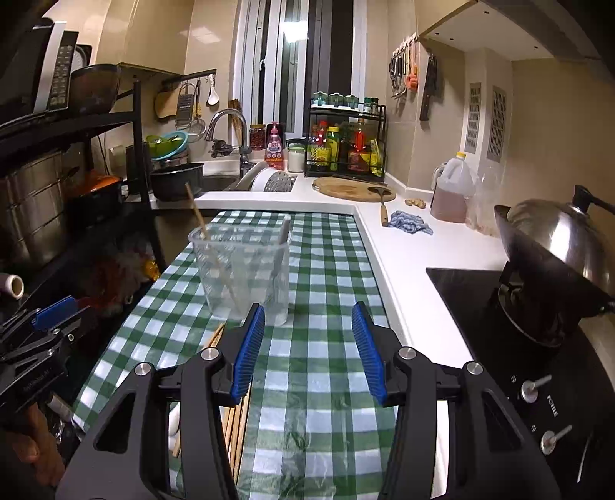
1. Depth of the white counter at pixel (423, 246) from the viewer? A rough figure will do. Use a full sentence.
The distance between the lens and the white counter at pixel (423, 246) is 0.54 meters.
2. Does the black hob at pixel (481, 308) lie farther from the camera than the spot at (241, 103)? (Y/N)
N
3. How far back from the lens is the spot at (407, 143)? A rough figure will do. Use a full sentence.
In this image, the depth of the spot at (407, 143) is roughly 0.82 meters.
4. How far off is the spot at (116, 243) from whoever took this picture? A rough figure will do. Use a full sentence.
The spot at (116, 243) is at a depth of 0.76 meters.
